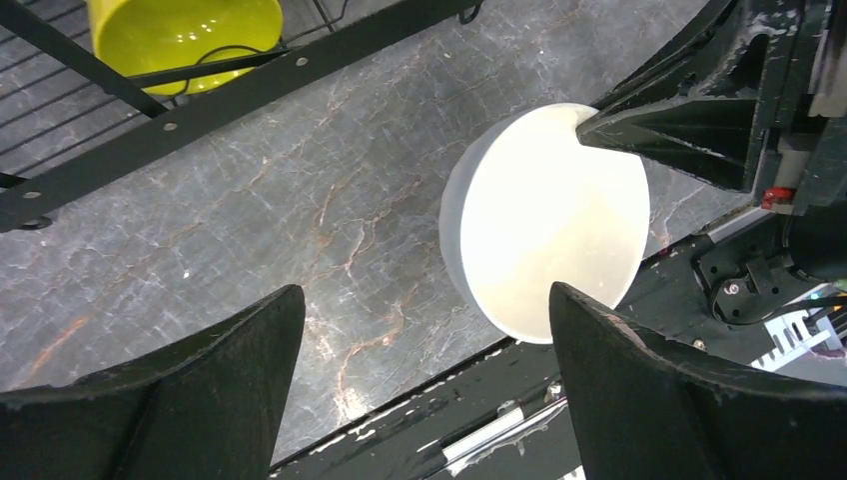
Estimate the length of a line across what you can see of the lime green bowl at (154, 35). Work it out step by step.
Actual span ≈ 11.2 cm
Edge pixels: (92, 38), (279, 38)
Span in the image = 279 - 92 = 187 px
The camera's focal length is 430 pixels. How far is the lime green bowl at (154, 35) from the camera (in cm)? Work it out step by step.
Distance = focal length × actual span / span in the image = 430 × 11.2 / 187 = 25.8 cm
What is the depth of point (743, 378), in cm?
7.0
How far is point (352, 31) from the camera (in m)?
0.283
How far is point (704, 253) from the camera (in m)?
0.356
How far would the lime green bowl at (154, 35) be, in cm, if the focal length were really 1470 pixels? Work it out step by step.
Distance = focal length × actual span / span in the image = 1470 × 11.2 / 187 = 88.0 cm
